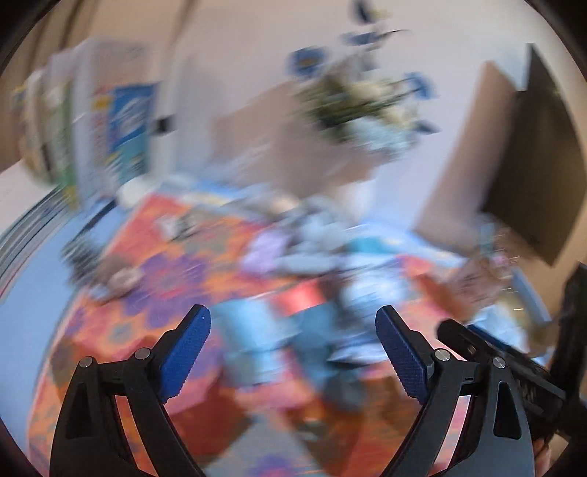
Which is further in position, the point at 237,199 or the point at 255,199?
the point at 237,199

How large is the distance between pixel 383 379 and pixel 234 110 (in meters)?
0.481

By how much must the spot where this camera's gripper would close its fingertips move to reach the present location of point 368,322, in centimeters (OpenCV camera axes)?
(6.9, 3.4, 5.4)

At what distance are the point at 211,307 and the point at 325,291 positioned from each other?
124 mm

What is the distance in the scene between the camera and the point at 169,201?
320 millimetres

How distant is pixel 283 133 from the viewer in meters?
0.398

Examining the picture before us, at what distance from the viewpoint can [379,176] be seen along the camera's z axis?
450 millimetres

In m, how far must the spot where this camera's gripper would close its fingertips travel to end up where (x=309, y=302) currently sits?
0.099

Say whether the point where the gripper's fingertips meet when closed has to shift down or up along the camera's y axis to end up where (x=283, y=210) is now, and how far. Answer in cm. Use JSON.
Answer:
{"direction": "up", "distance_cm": 9.0}

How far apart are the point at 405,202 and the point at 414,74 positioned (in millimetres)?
302

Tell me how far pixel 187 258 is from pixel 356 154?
293 millimetres

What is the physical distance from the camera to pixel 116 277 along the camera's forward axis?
158 millimetres

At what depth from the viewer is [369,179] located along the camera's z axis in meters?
0.351

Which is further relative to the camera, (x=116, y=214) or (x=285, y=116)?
(x=285, y=116)

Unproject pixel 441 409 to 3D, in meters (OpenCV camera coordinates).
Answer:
(0.042, 0.046, 0.040)

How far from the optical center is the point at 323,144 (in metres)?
0.410

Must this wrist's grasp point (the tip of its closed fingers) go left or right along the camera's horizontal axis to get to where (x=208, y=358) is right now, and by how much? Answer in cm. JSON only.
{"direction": "left", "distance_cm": 7.5}

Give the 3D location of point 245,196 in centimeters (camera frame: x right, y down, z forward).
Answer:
(-9.0, -9.8, 43.7)

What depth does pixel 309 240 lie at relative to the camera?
0.310 meters

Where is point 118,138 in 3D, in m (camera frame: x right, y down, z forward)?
(-0.299, -0.184, 0.272)

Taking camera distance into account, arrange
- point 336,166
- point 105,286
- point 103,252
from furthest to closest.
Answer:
point 336,166
point 103,252
point 105,286

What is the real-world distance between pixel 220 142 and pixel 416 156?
0.418 metres

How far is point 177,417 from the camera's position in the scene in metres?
0.124

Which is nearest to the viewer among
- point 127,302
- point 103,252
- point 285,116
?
point 127,302

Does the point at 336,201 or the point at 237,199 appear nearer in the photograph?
the point at 336,201

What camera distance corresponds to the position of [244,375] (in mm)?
170

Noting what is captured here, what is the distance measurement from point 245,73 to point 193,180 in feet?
0.786
